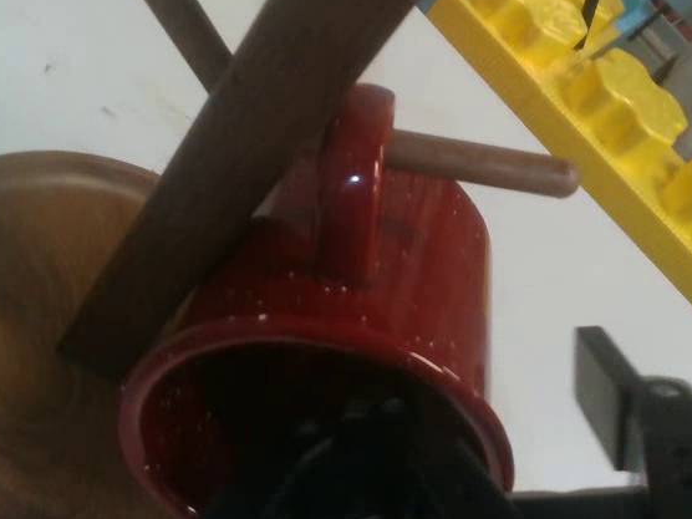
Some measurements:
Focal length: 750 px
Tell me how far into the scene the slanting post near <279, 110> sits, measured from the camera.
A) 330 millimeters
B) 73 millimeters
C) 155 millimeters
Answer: C
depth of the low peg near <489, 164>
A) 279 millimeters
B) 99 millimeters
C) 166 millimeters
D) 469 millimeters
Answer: C
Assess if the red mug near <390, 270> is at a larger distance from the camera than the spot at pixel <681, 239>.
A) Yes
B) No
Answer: B
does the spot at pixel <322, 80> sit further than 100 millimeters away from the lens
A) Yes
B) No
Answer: A
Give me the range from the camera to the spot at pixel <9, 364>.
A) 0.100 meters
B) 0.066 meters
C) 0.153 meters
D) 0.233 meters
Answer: D
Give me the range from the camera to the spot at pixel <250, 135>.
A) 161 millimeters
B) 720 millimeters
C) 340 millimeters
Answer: A
